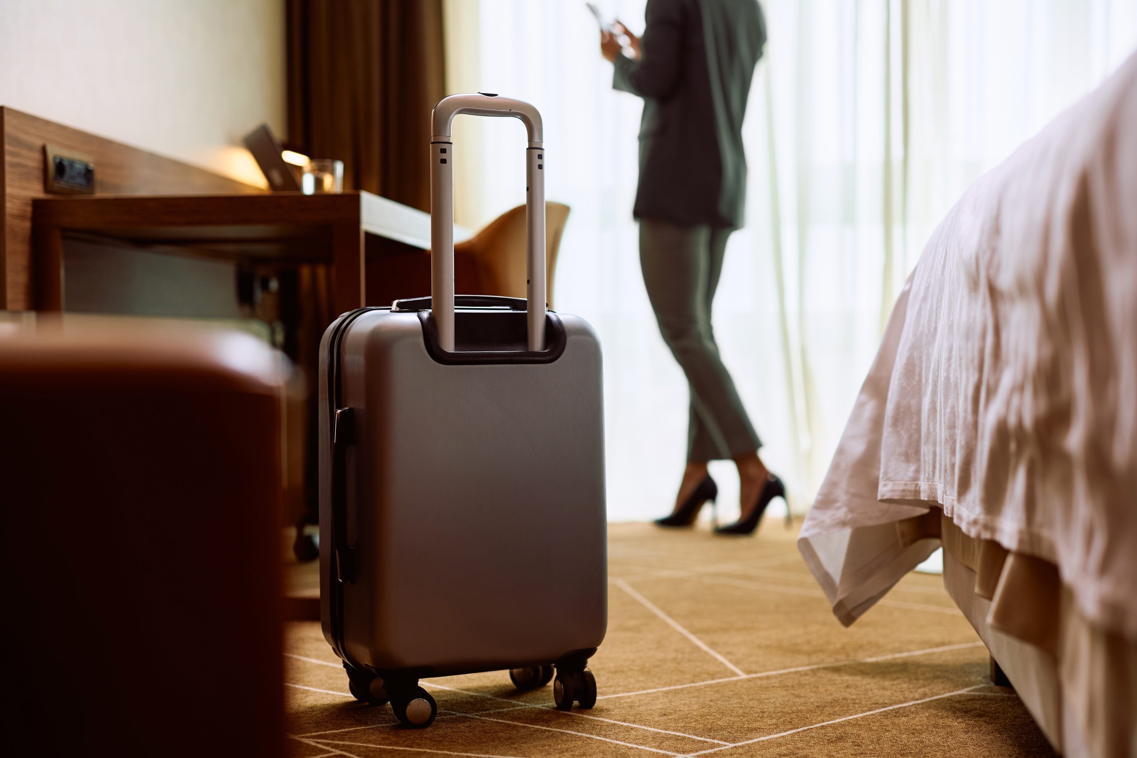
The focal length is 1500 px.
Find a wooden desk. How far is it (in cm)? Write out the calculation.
Position in the image: (233, 233)
Edges: (35, 233), (469, 233)
Size in pixels = 469 - 35 = 434 px
Actual size ~ 88.1 cm
Distance from the camera = focal length * actual size / size in pixels = 1500 * 88.1 / 434 = 304.5 cm
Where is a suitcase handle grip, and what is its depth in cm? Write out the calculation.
Position in the image: (446, 210)
Edges: (453, 351), (480, 92)
Size in pixels = sqrt((480 - 453)**2 + (351 - 92)**2) = 260 px
Actual size ~ 40.1 cm
Distance from the camera = focal length * actual size / size in pixels = 1500 * 40.1 / 260 = 231.3 cm
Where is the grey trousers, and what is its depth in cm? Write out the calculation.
Position in the image: (693, 332)
Edges: (668, 223), (725, 457)
Size in pixels = sqrt((725 - 668)**2 + (457 - 223)**2) = 241 px
Actual size ~ 69.8 cm
Distance from the camera = focal length * actual size / size in pixels = 1500 * 69.8 / 241 = 434.4 cm
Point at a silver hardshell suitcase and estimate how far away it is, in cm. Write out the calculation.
Position in the image: (465, 472)
Edges: (429, 722), (474, 94)
Size in pixels = sqrt((474 - 429)**2 + (722 - 94)**2) = 630 px
Actual size ~ 95.0 cm
Distance from the camera = focal length * actual size / size in pixels = 1500 * 95.0 / 630 = 226.2 cm
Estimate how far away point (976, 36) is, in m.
4.675
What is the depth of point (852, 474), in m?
2.509
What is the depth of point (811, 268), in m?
4.750
